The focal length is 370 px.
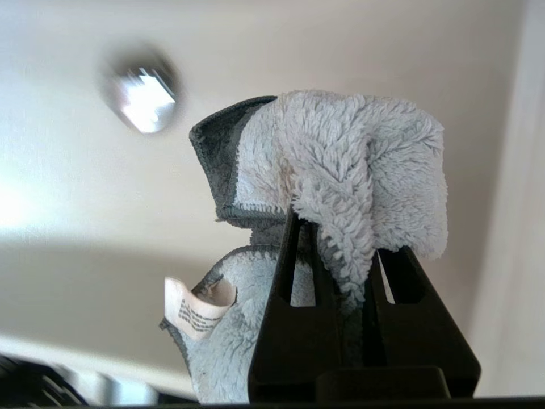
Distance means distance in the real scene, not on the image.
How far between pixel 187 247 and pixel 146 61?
179mm

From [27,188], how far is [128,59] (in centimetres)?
17.4

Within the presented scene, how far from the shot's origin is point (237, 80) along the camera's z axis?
0.33 metres

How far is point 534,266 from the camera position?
22.4 centimetres

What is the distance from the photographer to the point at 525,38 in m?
0.21

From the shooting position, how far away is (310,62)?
296mm

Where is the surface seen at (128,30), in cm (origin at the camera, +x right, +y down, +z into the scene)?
(-13.5, -16.4, 35.8)

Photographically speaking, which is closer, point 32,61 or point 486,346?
point 486,346

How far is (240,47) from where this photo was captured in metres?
0.32

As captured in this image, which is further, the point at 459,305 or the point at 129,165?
the point at 129,165

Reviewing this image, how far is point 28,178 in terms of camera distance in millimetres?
406

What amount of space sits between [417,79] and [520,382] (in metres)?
0.22

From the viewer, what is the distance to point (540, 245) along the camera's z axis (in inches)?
8.70

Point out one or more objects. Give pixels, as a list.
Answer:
- towel [353, 165]

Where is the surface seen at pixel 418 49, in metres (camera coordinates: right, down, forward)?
(0.099, -0.106, 0.239)

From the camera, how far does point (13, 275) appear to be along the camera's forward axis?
1.276ft

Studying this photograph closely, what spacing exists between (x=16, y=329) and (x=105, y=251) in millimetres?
94
